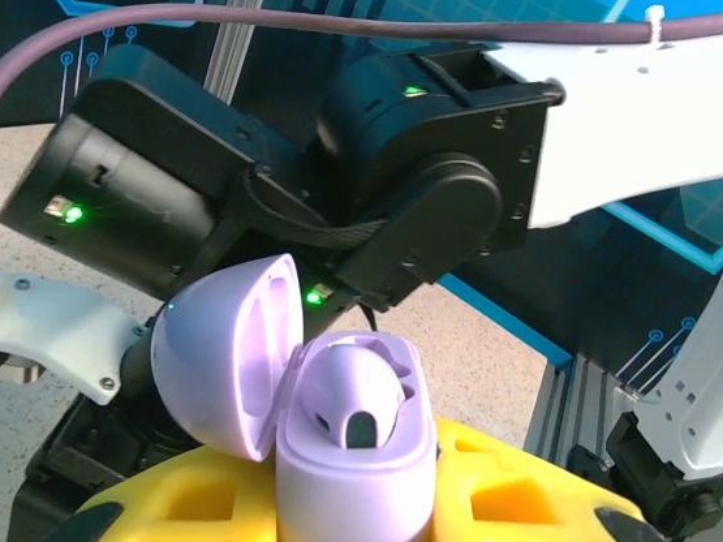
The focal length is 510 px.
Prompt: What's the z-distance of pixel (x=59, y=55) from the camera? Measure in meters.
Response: About 0.611 m from the camera.

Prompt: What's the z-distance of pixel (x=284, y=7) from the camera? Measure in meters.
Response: About 0.790 m from the camera.

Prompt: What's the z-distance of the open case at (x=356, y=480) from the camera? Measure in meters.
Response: About 0.055 m from the camera.

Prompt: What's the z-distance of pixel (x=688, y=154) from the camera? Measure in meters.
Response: About 0.191 m from the camera.

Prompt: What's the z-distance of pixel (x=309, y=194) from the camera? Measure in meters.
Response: About 0.173 m from the camera.

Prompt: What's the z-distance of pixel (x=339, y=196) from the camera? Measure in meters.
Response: About 0.172 m from the camera.

